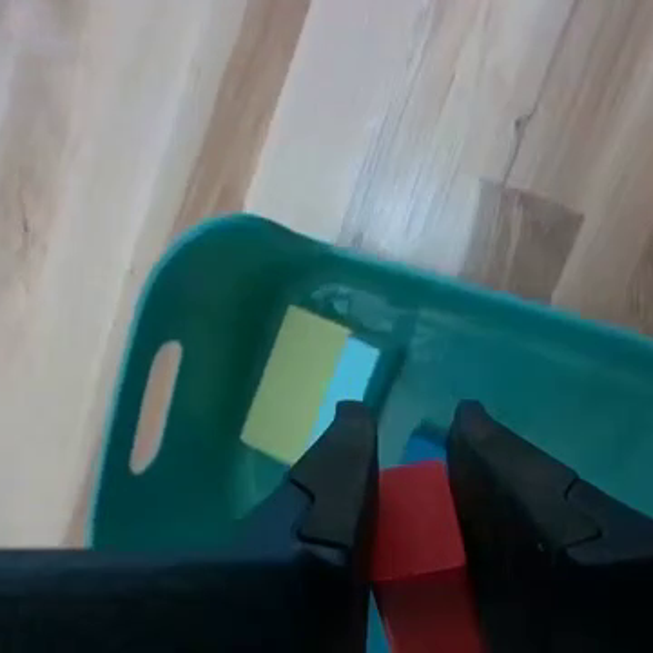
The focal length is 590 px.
**Question:** how long is the thing, the yellow-green block at (309, 338)
Options: 105 millimeters | 33 millimeters | 19 millimeters | 59 millimeters
**Answer:** 59 millimeters

**Question:** Planning a pinch grasp: is the yellow-green block at (309, 338) narrower than the 12 millimeters finger gap?
Options: Yes | No
**Answer:** No

**Question:** How far back from the lens is the small red wooden block at (418, 577)?
Options: 141 millimeters | 44 millimeters | 254 millimeters | 78 millimeters
**Answer:** 78 millimeters

